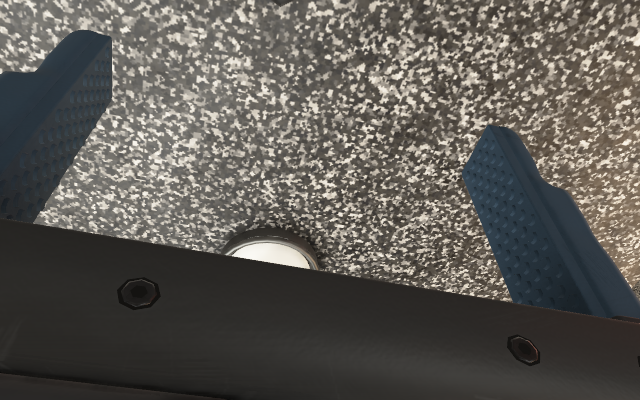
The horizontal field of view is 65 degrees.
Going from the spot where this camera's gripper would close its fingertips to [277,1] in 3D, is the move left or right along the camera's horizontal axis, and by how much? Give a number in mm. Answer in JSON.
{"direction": "left", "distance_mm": 21}

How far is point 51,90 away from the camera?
0.354 ft

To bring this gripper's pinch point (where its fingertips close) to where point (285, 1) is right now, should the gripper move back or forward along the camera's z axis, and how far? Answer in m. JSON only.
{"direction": "forward", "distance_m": 0.151}

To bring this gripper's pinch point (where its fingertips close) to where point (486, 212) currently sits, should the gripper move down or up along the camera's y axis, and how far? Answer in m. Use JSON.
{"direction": "down", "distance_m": 0.030}

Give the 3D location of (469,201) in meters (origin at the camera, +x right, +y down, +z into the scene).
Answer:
(0.127, 0.001, 0.423)

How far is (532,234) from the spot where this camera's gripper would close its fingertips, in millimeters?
72

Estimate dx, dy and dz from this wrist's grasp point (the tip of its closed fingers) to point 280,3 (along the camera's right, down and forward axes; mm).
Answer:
(-19, -92, 152)

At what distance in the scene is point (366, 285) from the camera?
69 mm

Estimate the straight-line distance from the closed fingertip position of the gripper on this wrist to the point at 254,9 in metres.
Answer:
0.195

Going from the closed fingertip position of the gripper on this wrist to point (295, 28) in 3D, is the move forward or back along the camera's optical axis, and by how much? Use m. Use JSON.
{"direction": "forward", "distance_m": 0.176}

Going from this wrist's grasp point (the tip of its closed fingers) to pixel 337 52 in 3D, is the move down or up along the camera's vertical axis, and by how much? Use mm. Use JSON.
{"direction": "up", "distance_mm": 73}

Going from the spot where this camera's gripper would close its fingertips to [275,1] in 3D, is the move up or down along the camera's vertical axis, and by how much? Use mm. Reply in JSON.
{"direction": "up", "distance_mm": 94}

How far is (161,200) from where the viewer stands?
1.344ft

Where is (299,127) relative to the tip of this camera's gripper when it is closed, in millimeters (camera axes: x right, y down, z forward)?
(-11, -27, 222)

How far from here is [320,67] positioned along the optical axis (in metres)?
0.343

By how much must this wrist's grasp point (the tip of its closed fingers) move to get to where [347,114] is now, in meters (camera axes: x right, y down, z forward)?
(0.025, -0.036, 0.216)

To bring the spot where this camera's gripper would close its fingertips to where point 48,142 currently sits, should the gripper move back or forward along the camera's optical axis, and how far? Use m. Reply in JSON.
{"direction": "back", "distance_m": 0.046}
